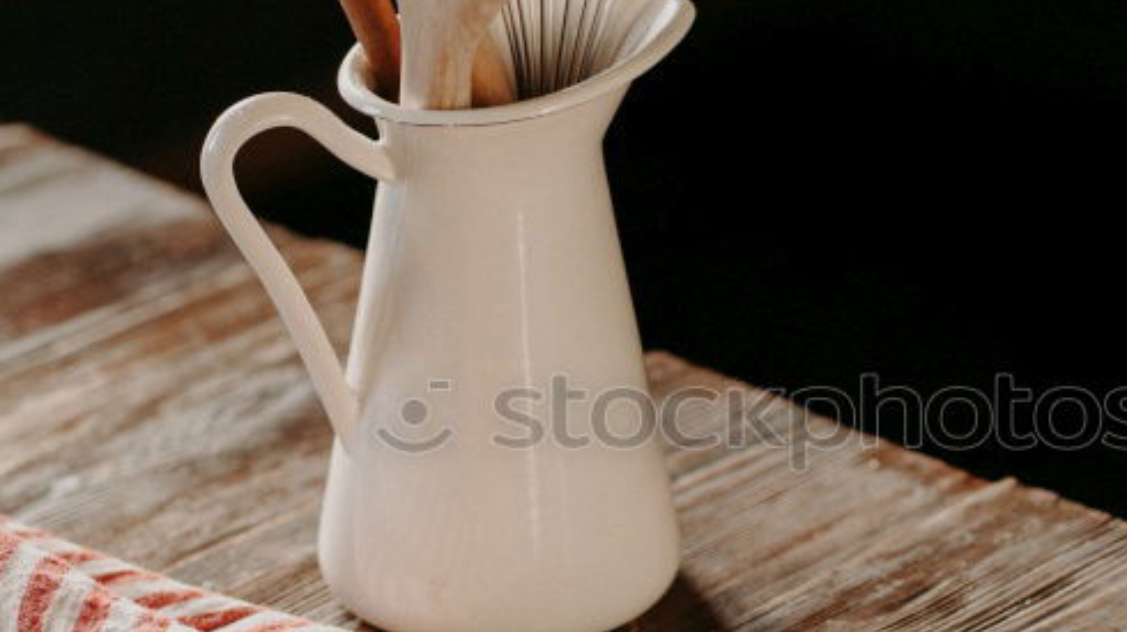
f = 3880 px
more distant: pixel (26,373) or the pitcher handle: pixel (26,373)
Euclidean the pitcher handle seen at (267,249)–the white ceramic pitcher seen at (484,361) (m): 0.09
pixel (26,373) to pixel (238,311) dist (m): 0.10
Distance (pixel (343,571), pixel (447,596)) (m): 0.05
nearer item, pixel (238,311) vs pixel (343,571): pixel (343,571)
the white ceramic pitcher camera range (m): 1.35
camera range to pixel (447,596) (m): 1.37
